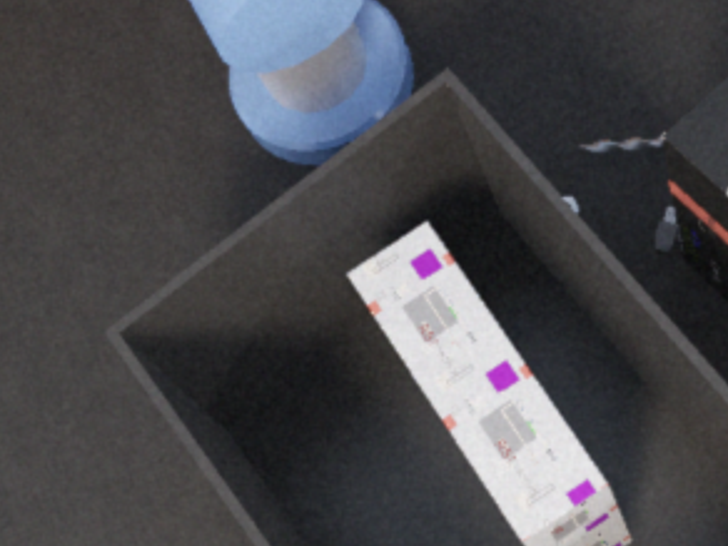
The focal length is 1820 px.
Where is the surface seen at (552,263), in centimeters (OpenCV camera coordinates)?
(12.8, -0.7, 123.4)

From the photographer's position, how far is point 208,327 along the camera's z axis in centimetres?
115.4

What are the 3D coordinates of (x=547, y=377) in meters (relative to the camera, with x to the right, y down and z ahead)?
(0.125, 0.072, 1.247)

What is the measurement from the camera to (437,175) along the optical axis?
118.8cm

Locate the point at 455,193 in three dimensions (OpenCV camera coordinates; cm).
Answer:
(6.1, -5.4, 122.4)

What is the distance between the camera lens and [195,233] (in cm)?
134.8

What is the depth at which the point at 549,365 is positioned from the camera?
4.101 feet

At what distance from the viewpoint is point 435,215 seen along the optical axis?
1232 mm

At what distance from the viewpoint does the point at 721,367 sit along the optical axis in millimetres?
1226

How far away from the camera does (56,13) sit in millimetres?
1441

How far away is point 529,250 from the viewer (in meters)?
1.282

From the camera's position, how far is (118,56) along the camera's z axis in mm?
1415
